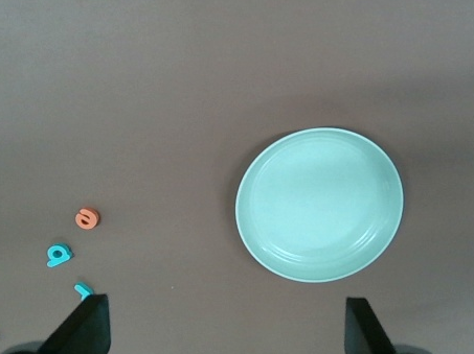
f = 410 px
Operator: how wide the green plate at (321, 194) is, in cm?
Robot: Best guess: 19.6 centimetres.
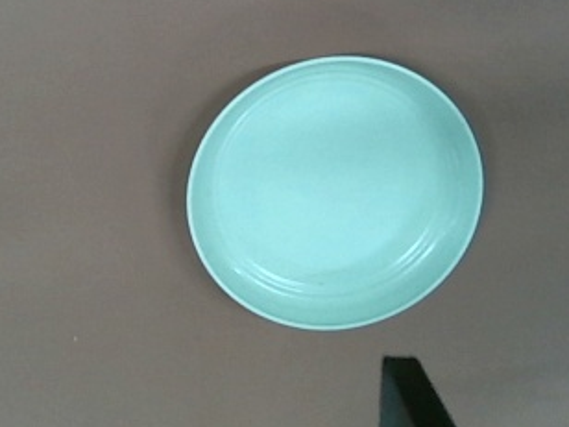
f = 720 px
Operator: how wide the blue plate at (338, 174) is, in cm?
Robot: Best guess: 19.6 centimetres.
